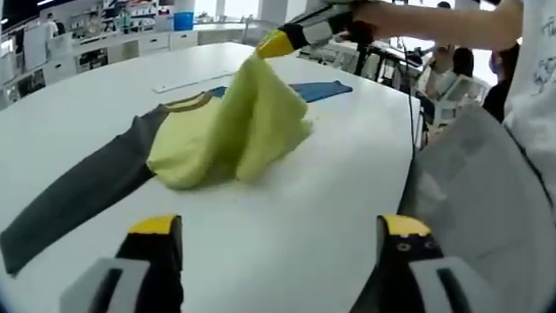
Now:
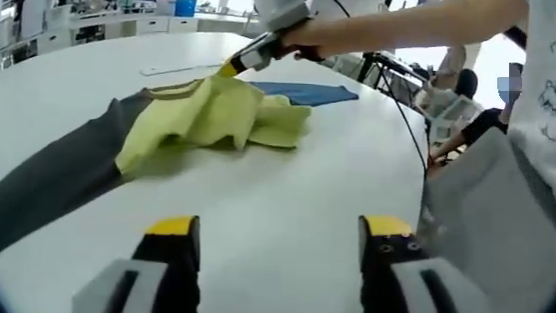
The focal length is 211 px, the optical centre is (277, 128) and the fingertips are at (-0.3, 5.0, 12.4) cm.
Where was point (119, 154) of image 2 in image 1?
[144, 165]
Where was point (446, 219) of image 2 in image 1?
[432, 198]
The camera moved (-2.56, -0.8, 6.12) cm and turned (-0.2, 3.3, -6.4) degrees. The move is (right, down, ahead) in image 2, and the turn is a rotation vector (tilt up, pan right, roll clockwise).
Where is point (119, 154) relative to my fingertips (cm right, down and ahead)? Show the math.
In image 1: (144, 165)
Lens distortion: too large to triangulate
Depth ~ 19.1 cm
Right of the camera ~ -18.1 cm
Down from the camera ~ 3.0 cm
Offset = (right, down, depth) - fingertips = (-18.1, 3.0, 19.1) - (-0.3, 5.0, 12.4) = (-17.8, -2.0, 6.7) cm
Between the fingers? no
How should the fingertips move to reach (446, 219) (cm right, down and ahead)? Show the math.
In image 1: (432, 198)
Lens distortion: too large to triangulate
Depth ~ 19.7 cm
Right of the camera ~ 23.1 cm
Down from the camera ~ 12.4 cm
Offset = (right, down, depth) - fingertips = (23.1, 12.4, 19.7) - (-0.3, 5.0, 12.4) = (23.4, 7.4, 7.3) cm
Between the fingers? no
